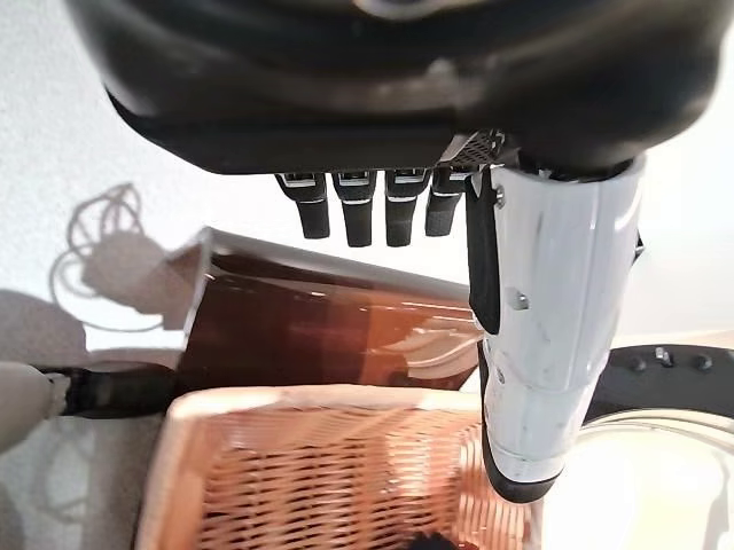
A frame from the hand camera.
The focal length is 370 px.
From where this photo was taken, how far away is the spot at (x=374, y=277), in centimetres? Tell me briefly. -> I'd estimate 24.1 centimeters.
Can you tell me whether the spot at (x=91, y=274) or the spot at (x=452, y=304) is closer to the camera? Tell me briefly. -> The spot at (x=452, y=304) is closest.
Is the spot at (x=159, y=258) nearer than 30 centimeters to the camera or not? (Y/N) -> N.
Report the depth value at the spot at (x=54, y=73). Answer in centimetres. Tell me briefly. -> Estimated at 38.8 centimeters.
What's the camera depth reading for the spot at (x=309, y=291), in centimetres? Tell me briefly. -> Estimated at 22.8 centimeters.
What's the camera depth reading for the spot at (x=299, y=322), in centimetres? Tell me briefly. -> Its depth is about 24.2 centimeters.
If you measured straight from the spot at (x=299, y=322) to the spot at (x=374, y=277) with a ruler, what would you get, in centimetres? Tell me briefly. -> Roughly 5.7 centimeters in a straight line.
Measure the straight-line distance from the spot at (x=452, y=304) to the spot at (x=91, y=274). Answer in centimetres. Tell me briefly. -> Approximately 36.4 centimeters.
